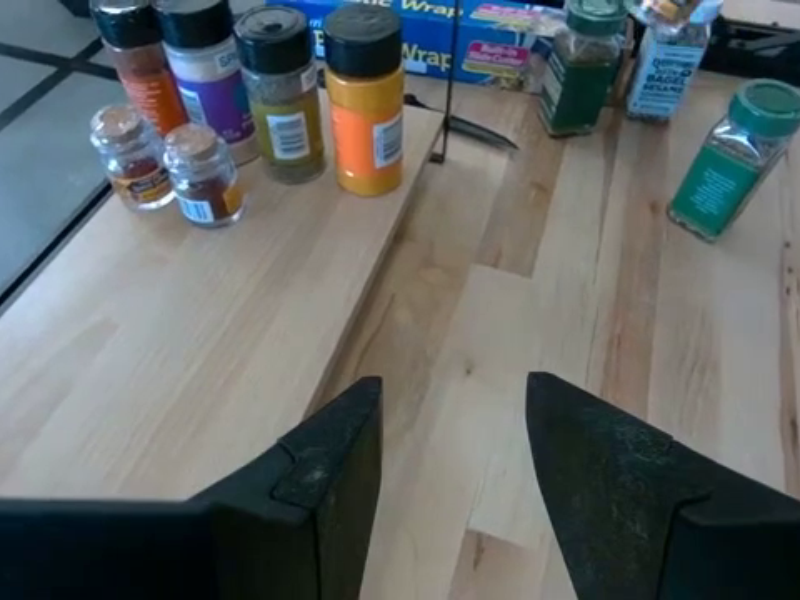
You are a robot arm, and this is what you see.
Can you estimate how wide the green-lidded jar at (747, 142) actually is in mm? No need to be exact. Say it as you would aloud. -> forty-four millimetres
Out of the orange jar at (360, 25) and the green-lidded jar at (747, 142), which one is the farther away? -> the green-lidded jar
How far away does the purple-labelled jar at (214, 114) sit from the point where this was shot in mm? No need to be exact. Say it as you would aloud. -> three hundred fifty-three millimetres
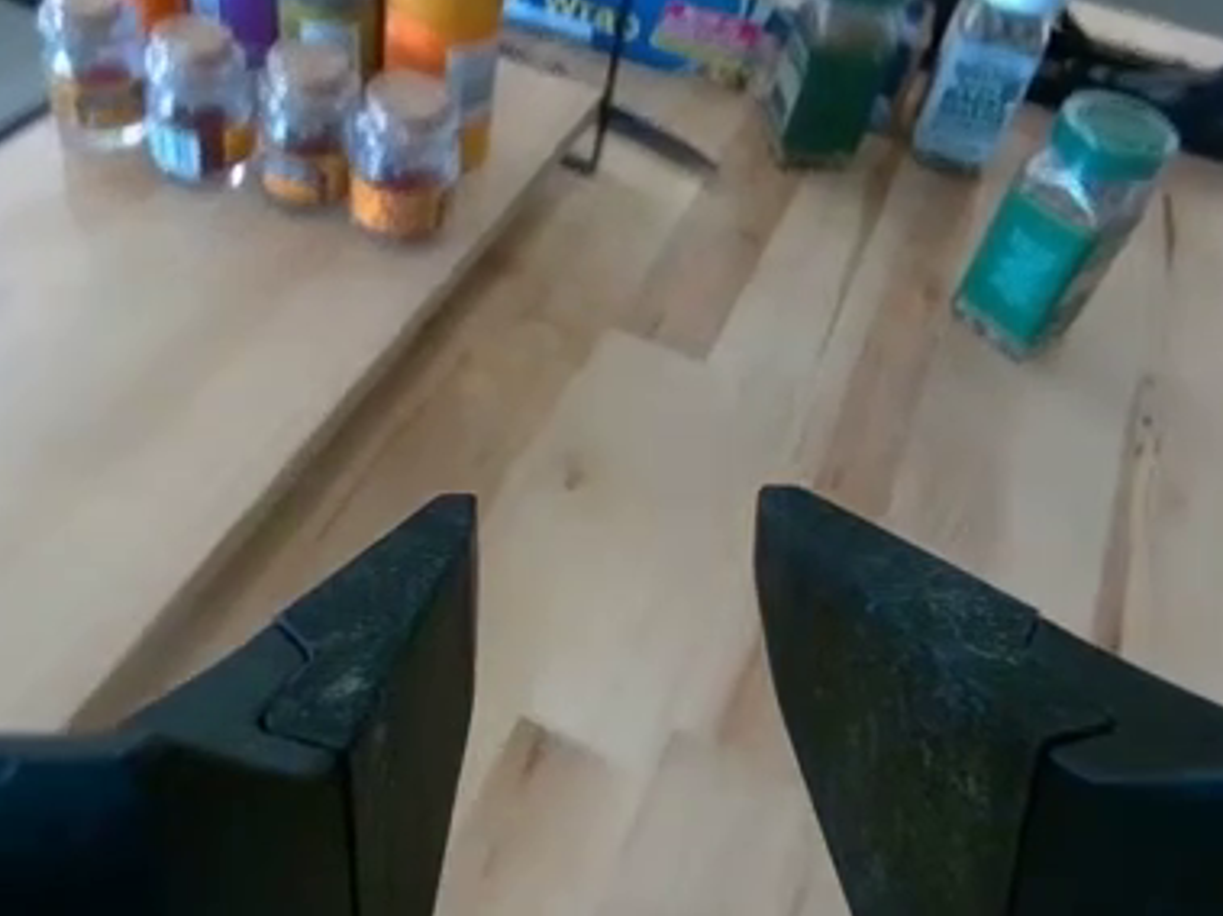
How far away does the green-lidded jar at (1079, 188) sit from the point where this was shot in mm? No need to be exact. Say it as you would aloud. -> four hundred sixteen millimetres
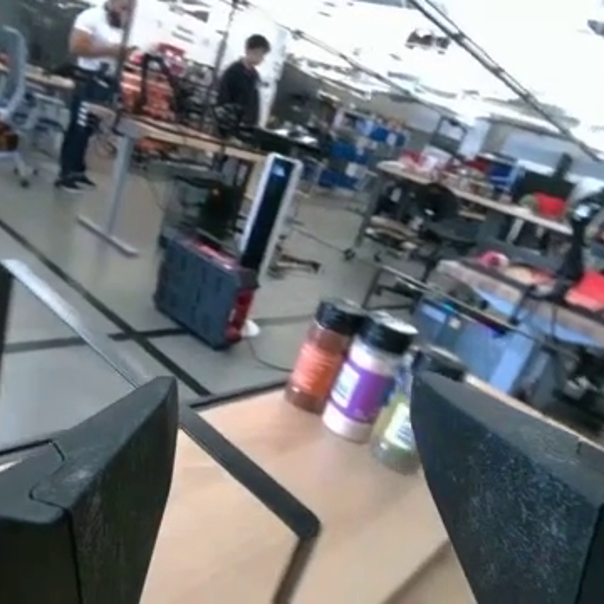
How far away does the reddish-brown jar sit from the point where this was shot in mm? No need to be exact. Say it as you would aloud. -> four hundred eighty millimetres
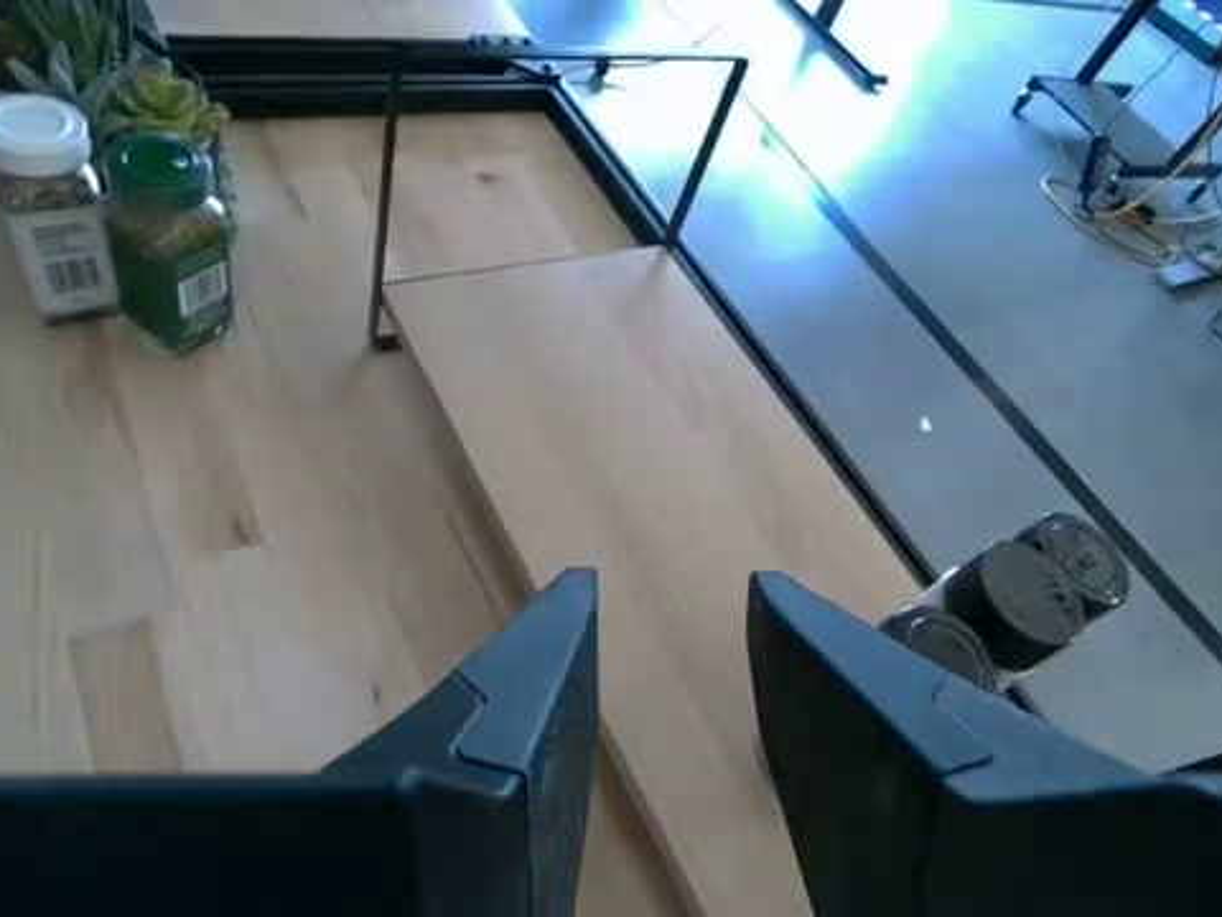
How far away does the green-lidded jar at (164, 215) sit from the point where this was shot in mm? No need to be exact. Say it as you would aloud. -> three hundred eighty-two millimetres
